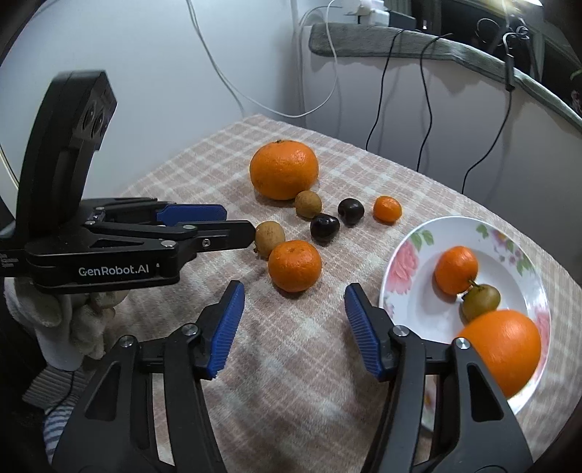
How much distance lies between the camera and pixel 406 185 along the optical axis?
0.794 feet

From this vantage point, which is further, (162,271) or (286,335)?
(286,335)

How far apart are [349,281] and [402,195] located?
12.8cm

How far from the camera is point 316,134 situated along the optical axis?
0.334 meters

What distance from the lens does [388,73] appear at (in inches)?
12.93

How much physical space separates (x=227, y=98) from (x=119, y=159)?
23.3 centimetres

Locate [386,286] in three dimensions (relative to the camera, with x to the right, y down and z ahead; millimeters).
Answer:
(59, 36, 129)

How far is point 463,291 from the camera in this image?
0.418 ft

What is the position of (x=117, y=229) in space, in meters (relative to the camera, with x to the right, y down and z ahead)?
(-0.090, 0.000, 0.089)

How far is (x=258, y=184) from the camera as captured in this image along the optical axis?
0.221 meters

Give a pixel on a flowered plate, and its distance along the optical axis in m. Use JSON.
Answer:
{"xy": [407, 269], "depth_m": 0.144}

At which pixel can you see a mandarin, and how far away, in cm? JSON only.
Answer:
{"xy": [294, 265], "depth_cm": 15.2}

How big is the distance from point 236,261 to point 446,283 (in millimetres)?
173

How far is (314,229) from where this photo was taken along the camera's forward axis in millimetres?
193

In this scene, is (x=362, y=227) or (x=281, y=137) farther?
(x=281, y=137)

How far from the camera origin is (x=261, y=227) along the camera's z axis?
0.606 feet

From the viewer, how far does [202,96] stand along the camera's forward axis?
329 mm

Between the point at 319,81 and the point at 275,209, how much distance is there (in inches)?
15.87

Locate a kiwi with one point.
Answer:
[479, 301]

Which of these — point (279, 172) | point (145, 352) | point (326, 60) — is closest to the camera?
point (145, 352)
